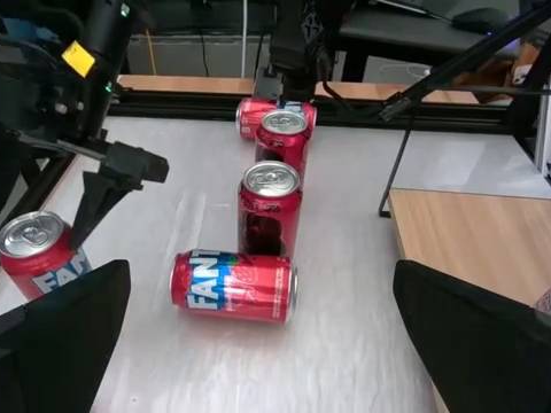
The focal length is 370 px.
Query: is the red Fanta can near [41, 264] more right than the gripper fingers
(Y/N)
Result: N
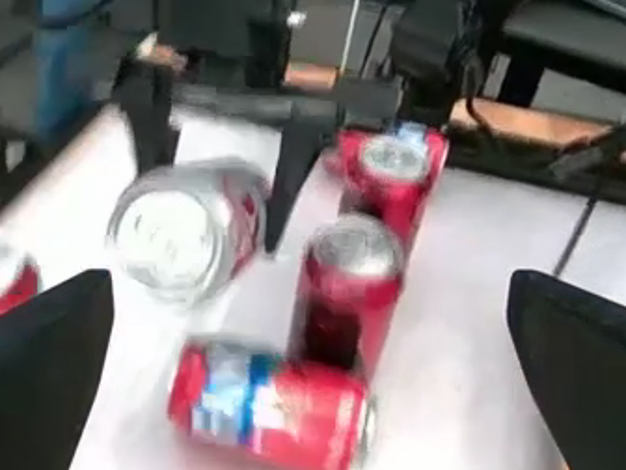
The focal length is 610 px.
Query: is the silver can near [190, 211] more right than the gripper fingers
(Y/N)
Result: N
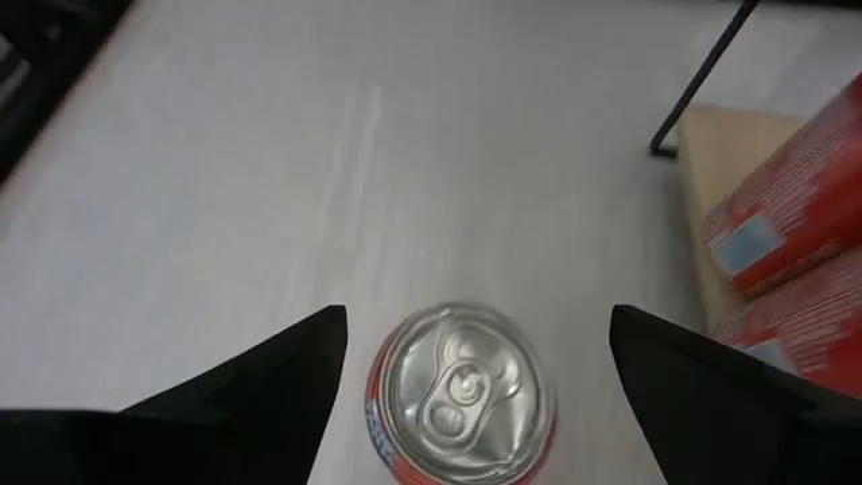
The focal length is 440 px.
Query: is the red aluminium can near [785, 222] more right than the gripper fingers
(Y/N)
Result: Y
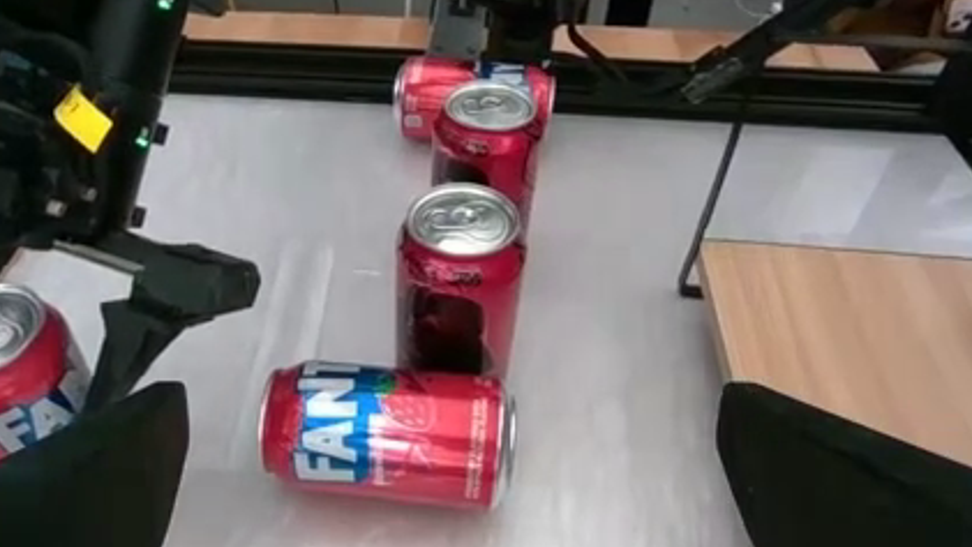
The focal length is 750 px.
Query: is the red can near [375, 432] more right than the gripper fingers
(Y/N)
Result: N
